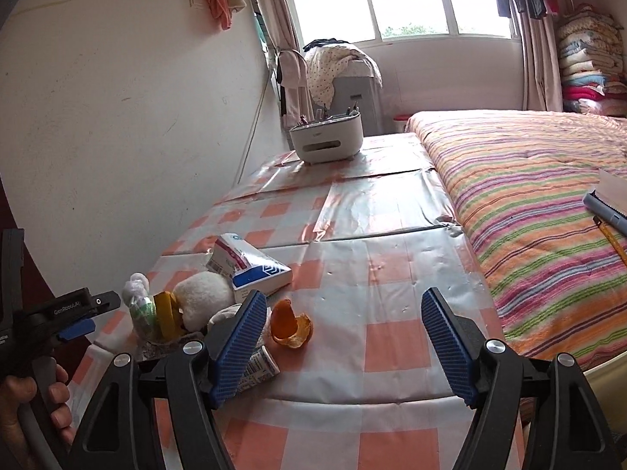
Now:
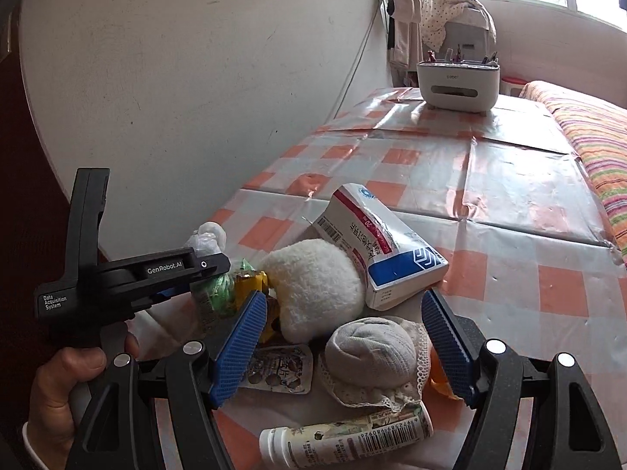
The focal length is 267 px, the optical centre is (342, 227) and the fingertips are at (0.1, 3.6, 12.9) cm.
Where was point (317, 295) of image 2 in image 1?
[200, 297]
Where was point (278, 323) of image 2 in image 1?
[184, 324]
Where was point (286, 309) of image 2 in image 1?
[184, 309]
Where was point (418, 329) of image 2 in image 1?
[269, 310]
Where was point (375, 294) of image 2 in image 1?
[236, 292]
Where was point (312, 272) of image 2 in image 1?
[198, 286]
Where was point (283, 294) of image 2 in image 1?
[183, 302]
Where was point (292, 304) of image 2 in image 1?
[187, 306]
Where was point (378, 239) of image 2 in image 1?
[238, 261]
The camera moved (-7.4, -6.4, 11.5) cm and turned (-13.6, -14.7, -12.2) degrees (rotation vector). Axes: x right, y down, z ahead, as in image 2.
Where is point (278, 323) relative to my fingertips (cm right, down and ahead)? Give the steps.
In image 1: (184, 324)
Lens distortion: too large to triangulate
Depth by eye: about 19.6 cm
Right of the camera: about -5.0 cm
Down from the camera: about 7.6 cm
From the fingertips = (right, down, depth) - fingertips = (-5.0, 7.6, 19.6) - (0.1, 3.6, 12.9) = (-5.1, 4.0, 6.7) cm
Between the fingers? no
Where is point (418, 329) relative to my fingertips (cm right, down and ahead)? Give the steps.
In image 1: (269, 310)
Lens distortion: small
Without the rotation = (269, 310) rotated by (13.6, 14.7, 12.2) degrees = (332, 234)
Shift in y = 234 - 329 = -95 px
Pixels from centre = 234 - 227 = 7 px
Depth = (focal length * move down - pixels from centre * move ahead) / shift = (267 * (-6.4) - 7 * 11.5) / (-95) = (-1708.8 - 80.5) / (-95) = -1789.3 / (-95) = 18.8 cm
Right of the camera: about 5.8 cm
Down from the camera: about 7.8 cm
From the fingertips = (right, down, depth) - fingertips = (5.8, 7.8, 18.8) - (0.1, 3.6, 12.9) = (5.7, 4.2, 5.9) cm
Between the fingers? no
